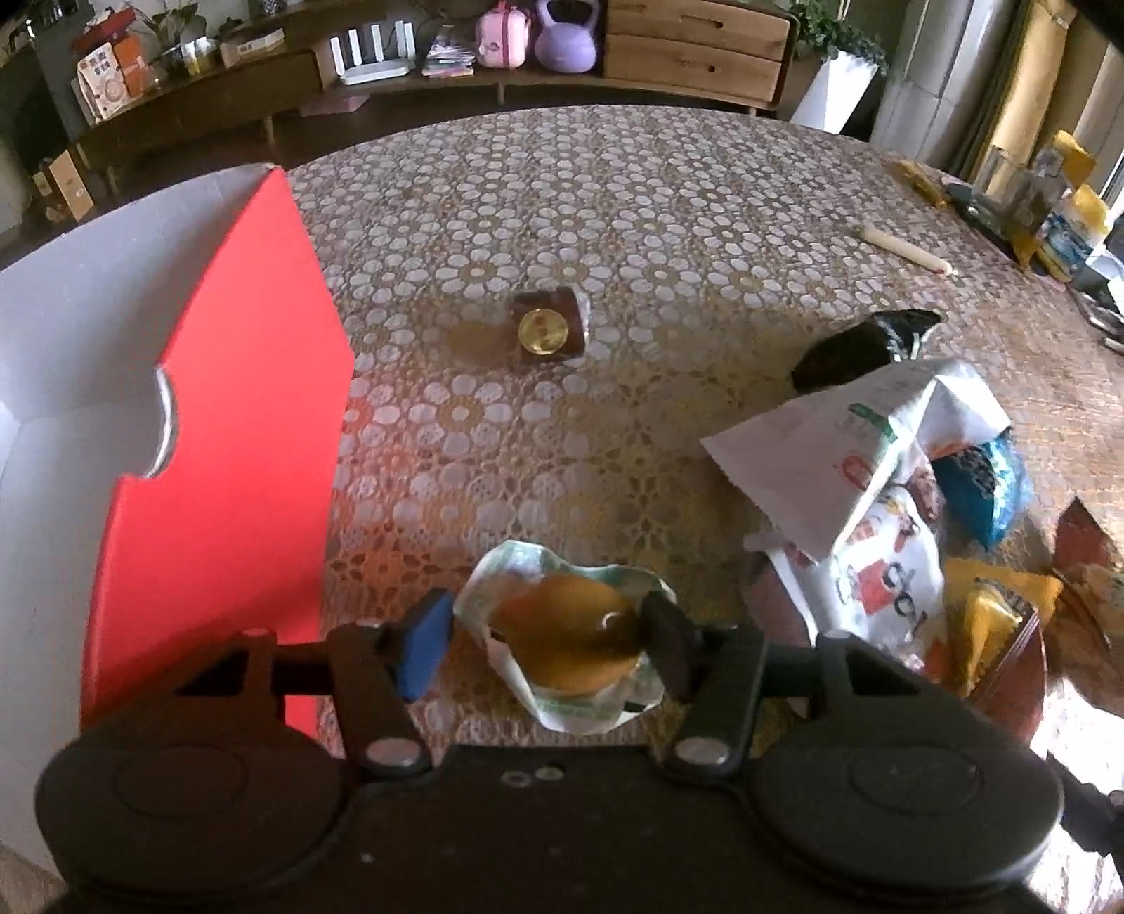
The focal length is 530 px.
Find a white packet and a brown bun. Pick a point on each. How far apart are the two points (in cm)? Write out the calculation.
White packet: at (813, 461), depth ≈ 16.6 cm
Brown bun: at (571, 633), depth ≈ 13.4 cm
Gap in the image plane ≈ 9.8 cm
Depth gap = 16.6 − 13.4 = 3.2 cm
Straight-line distance = √(gap in the image plane² + depth gap²) = √(9.8² + 3.2²) = 10.3 cm
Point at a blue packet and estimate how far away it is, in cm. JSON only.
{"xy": [985, 484], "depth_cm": 17.6}
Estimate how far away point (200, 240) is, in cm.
15.7
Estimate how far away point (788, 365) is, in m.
0.237
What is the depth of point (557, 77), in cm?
117.5
